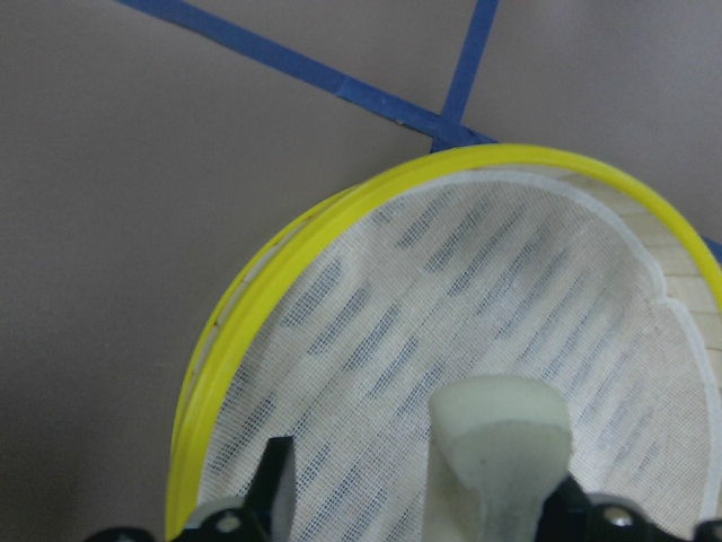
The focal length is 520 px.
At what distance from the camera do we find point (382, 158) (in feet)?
0.711

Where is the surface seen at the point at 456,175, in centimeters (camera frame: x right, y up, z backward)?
(3.2, 3.3, -18.3)

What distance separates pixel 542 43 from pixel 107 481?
25.7cm

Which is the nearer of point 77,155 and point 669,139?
point 77,155

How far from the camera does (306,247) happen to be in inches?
5.75

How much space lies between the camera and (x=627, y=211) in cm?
20.1

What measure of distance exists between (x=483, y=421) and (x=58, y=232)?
0.497ft

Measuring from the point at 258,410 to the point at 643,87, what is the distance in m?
0.241

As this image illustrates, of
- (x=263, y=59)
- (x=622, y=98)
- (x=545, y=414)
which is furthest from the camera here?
(x=622, y=98)

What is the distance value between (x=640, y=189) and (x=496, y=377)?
0.100 meters

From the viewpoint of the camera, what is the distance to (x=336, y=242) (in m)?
0.179

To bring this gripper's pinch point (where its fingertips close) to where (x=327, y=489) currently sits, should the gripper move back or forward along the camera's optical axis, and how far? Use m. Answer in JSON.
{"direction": "forward", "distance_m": 0.028}

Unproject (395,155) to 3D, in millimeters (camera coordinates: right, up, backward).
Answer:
(12, 48, -218)

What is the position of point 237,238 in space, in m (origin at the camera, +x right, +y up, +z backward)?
(-0.049, 0.012, -0.198)

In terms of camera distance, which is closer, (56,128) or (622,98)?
(56,128)

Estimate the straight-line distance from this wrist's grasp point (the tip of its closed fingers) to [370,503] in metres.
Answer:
0.044

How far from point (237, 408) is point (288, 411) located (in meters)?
0.019

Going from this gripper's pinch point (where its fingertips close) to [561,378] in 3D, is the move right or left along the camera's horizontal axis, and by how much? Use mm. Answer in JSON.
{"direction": "right", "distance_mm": 71}

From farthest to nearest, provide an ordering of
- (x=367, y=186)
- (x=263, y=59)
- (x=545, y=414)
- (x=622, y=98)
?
(x=622, y=98) > (x=263, y=59) > (x=367, y=186) > (x=545, y=414)

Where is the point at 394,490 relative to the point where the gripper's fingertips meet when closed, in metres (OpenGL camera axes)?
(-0.001, -0.024, -0.036)

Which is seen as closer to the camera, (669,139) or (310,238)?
(310,238)

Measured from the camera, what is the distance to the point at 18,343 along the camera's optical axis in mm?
174

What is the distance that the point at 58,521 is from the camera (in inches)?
7.03

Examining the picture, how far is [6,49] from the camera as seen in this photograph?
0.172 metres

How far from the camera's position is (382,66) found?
0.711 feet

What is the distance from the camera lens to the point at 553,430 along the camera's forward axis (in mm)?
133

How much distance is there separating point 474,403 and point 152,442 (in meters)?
0.121
